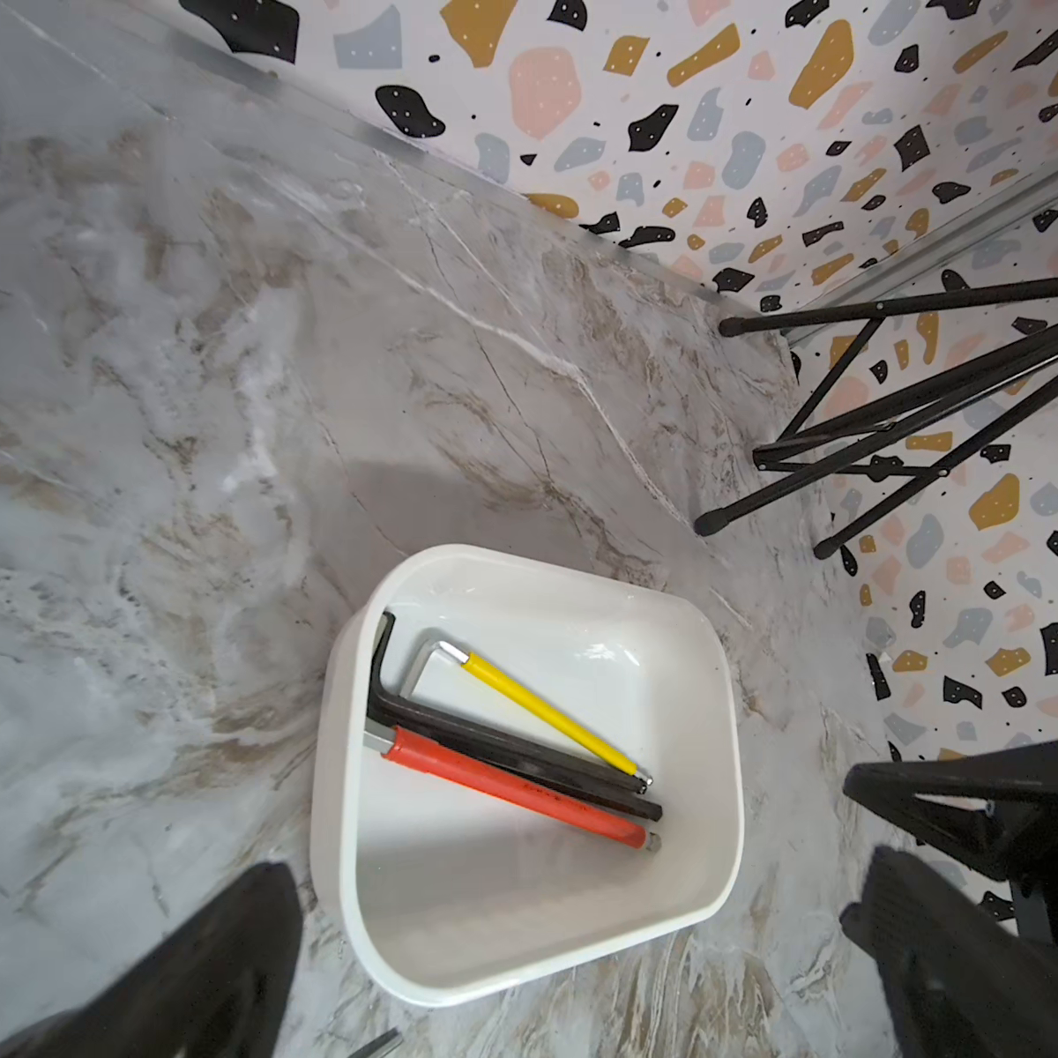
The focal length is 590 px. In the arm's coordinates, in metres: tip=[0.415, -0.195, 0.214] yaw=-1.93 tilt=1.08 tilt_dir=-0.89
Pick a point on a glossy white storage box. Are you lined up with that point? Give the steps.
Glossy white storage box: at (473, 897)
Where the gripper would land if it went straight down: (231, 845)
Offset right in the image: about 0.113 m
Offset up in the image: about -0.025 m
Image right, in the arm's axes = (cos(yaw), sin(yaw)) = (cos(-1.93), sin(-1.93)) = (-0.352, -0.936)
Image up, in the arm's axes = (-sin(yaw), cos(yaw)) = (0.936, -0.352)
Move = offset right * image right + offset up * image up = 0.113 * (-0.352, -0.936) + (-0.025) * (0.936, -0.352) = (-0.063, -0.097) m
New position = tip + move = (0.415, -0.195) + (-0.063, -0.097) = (0.352, -0.292) m
Length of the move = sqrt((-0.063)^2 + (-0.097)^2) = 0.116 m
Lined up (within 0.02 m)? 0.116 >= 0.02, so no
